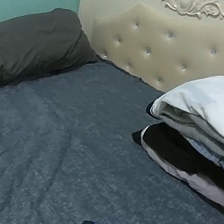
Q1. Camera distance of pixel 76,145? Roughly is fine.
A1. approximately 26 in

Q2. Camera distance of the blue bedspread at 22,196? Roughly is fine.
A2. approximately 19 in

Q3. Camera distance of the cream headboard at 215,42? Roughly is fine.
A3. approximately 28 in

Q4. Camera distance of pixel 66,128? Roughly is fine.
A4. approximately 29 in

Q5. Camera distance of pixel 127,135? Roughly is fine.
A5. approximately 28 in

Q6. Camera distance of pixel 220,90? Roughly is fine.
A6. approximately 18 in

